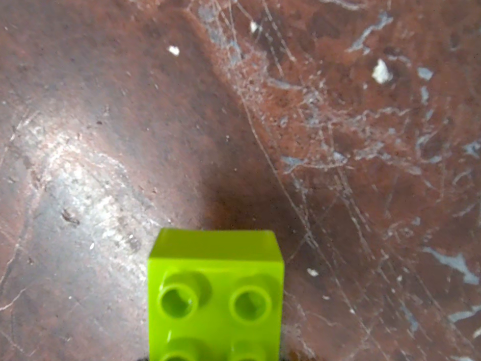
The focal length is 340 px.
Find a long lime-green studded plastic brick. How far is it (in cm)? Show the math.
Position in the image: (212, 272)
Endpoints: (150, 355), (278, 355)
Size in the image = 278 - 150 = 128 px
Actual size: about 3.0 cm
Depth = focal length * actual size / size in the image = 340 * 3.0 / 128 = 8.0 cm
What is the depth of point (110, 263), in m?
0.13
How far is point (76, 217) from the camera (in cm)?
12.5
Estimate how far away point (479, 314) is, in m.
0.12
